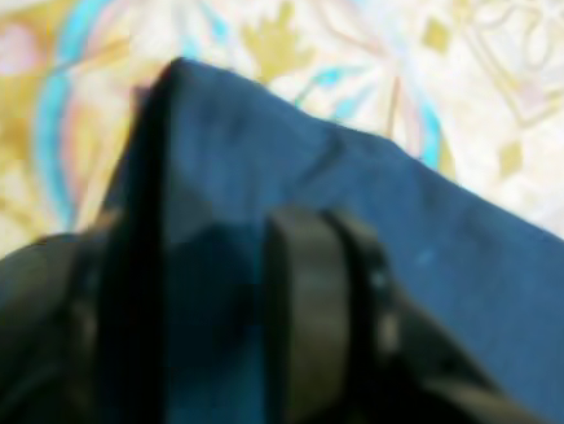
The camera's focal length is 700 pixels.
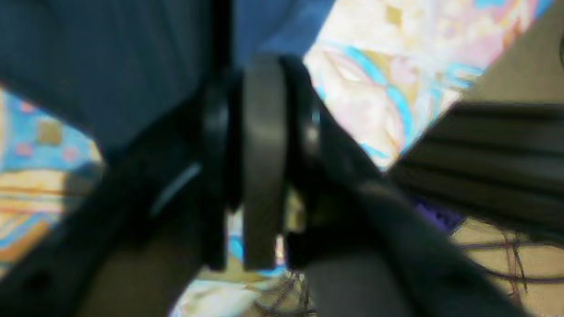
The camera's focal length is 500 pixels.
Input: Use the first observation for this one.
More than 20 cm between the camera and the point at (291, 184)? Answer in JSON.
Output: {"result": false}
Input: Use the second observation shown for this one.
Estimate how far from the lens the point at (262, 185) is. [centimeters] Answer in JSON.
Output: {"result_cm": 9.4}
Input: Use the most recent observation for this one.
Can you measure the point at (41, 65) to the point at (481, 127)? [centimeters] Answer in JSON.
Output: {"result_cm": 26.9}
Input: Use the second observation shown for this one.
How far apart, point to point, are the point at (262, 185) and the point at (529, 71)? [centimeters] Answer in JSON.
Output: {"result_cm": 118.6}
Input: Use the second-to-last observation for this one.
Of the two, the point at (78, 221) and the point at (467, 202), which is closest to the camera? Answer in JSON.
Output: {"result": "point at (78, 221)"}
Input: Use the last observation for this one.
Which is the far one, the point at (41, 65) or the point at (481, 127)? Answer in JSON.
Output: {"result": "point at (481, 127)"}
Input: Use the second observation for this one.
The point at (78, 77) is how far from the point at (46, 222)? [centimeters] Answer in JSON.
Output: {"result_cm": 4.6}
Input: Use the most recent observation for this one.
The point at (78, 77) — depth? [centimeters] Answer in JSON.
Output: {"result_cm": 14.1}
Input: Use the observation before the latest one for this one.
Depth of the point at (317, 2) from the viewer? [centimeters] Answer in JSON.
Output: {"result_cm": 16.1}
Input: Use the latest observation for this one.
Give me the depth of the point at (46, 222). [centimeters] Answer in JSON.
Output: {"result_cm": 15.1}
